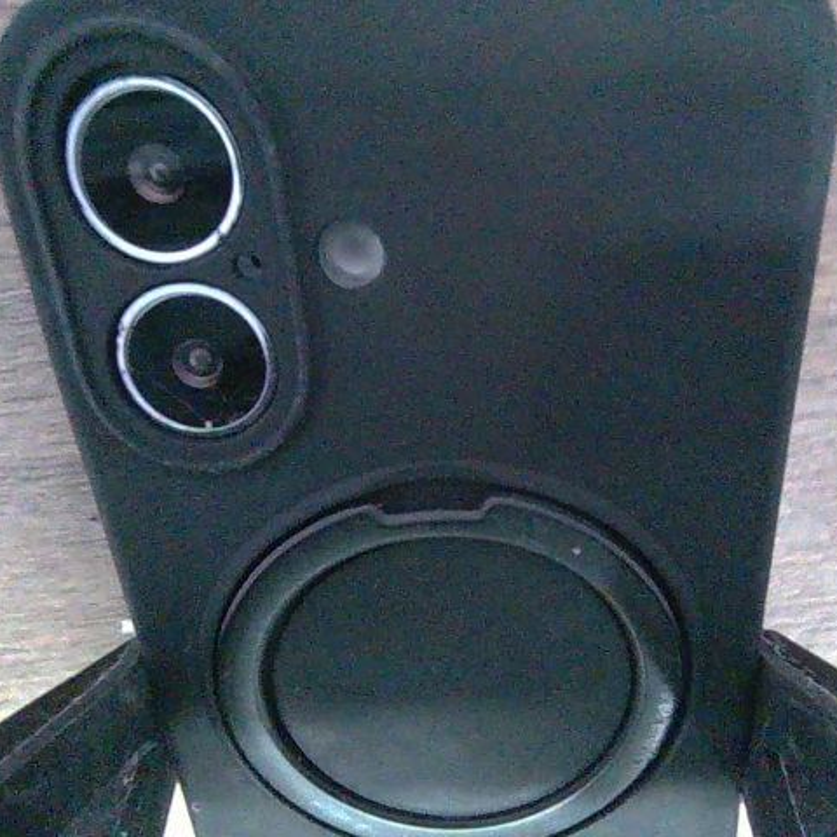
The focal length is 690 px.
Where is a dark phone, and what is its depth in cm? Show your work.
Location: (422, 292)
Opposite edges: (72, 418), (789, 418)
Span in the image = 789 − 72 = 717 px
True span ≈ 7.2 cm
Depth = focal length × true span ÷ span in the image = 690 × 7.2 ÷ 717 = 6.9 cm
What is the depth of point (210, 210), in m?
0.061
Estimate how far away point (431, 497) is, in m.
0.070
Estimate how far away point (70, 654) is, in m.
0.096
